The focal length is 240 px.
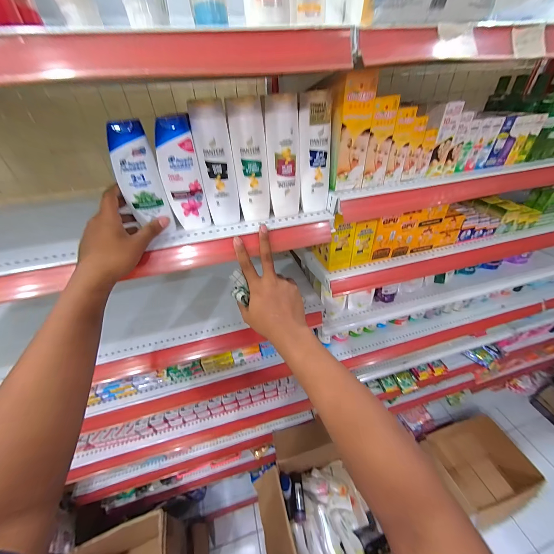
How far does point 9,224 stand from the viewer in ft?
2.108

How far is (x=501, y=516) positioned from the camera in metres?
1.137

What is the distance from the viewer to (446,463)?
4.039 feet

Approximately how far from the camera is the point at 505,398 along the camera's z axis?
55.74 inches

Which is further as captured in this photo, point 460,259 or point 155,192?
point 460,259

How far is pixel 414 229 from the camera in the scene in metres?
0.538

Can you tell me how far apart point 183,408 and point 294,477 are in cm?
50.7

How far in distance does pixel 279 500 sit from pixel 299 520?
0.637ft

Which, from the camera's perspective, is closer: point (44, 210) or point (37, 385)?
point (37, 385)

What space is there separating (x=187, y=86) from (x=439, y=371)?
1336mm

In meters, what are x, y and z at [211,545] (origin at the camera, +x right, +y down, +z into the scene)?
(-0.304, 1.250, 1.113)

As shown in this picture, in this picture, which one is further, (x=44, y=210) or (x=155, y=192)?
(x=44, y=210)

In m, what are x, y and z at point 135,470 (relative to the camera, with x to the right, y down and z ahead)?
(-0.502, 0.689, 0.849)

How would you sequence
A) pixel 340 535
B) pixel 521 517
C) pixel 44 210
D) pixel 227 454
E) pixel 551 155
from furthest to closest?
1. pixel 521 517
2. pixel 227 454
3. pixel 340 535
4. pixel 44 210
5. pixel 551 155

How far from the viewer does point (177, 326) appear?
573 millimetres

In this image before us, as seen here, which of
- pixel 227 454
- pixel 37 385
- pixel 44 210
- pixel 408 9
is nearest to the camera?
pixel 37 385

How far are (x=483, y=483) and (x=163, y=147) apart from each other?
6.447ft

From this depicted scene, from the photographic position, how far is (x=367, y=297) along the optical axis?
0.663 metres

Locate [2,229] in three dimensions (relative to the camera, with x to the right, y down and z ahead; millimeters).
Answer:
(-738, -127, 643)

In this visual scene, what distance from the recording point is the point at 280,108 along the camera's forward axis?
1.163 ft

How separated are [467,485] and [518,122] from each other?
5.533ft

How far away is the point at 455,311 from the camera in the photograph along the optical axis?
848 millimetres

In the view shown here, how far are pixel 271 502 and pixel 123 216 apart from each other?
0.898 meters
